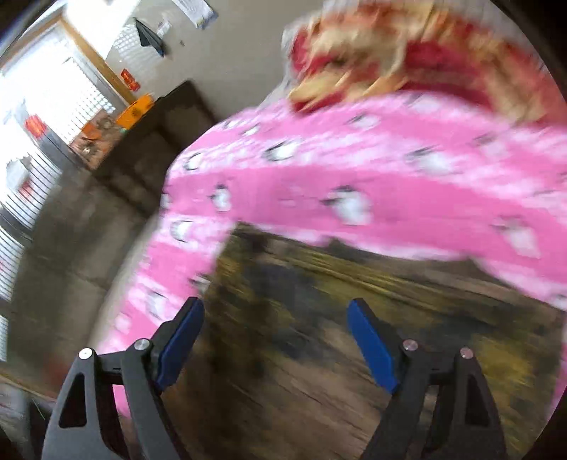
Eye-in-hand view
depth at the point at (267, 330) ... 20.2 cm
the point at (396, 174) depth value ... 18.2 cm
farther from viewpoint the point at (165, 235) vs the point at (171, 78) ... The point at (171, 78)
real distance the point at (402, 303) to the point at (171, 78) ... 196.9 cm
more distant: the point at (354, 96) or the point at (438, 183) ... The point at (354, 96)
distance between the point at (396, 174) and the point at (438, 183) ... 4.5 cm
